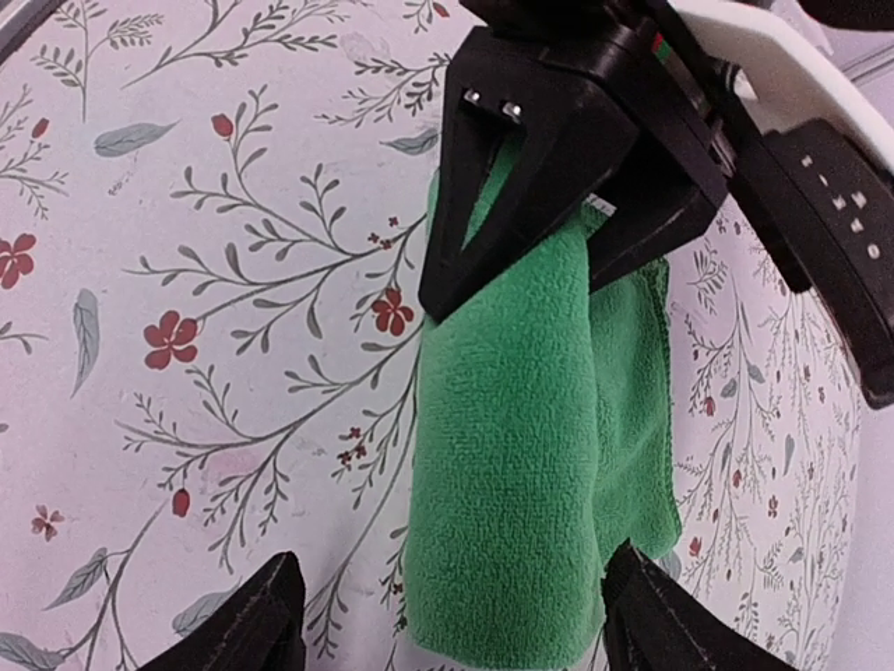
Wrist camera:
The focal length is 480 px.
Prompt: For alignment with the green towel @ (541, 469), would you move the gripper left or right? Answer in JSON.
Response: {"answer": "right"}

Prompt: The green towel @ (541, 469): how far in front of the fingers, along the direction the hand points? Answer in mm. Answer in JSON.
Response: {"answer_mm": 19}

